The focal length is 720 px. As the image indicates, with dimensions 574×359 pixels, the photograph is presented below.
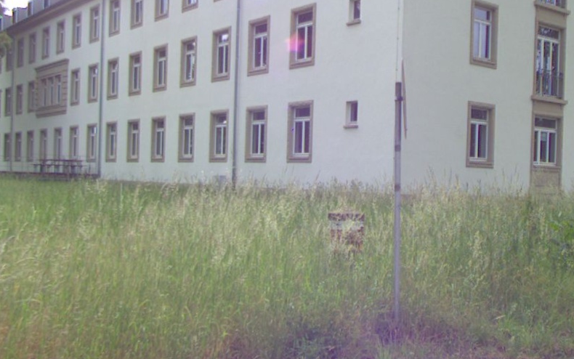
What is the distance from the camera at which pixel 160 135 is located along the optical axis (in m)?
36.8

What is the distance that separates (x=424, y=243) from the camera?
20.6 feet

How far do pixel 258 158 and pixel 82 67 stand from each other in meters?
20.3

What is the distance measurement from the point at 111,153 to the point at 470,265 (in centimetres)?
3720

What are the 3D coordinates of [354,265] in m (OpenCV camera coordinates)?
(0.57, 0.69, 5.98)

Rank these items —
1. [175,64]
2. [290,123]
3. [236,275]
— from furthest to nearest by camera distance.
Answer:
[175,64] > [290,123] > [236,275]

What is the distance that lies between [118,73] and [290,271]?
37530 mm

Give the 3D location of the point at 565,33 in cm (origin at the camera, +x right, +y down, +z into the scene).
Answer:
(1117, -562, 2869)

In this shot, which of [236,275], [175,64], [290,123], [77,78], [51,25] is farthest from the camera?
[51,25]

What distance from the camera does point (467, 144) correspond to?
25.2 meters

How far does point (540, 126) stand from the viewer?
2800 centimetres

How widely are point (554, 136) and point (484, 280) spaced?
24.7 m

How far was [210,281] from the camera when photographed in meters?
5.59

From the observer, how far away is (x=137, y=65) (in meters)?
39.2

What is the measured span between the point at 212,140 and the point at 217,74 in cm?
285

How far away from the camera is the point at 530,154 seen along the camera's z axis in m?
27.5

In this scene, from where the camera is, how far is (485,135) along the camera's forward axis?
86.6ft

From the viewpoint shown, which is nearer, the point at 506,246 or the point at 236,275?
the point at 236,275

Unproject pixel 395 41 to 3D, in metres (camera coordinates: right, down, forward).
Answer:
(3.54, -4.29, 23.34)

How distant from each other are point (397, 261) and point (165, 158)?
31.5 m

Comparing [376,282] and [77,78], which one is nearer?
[376,282]

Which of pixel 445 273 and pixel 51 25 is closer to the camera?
pixel 445 273

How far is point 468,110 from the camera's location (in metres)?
25.1
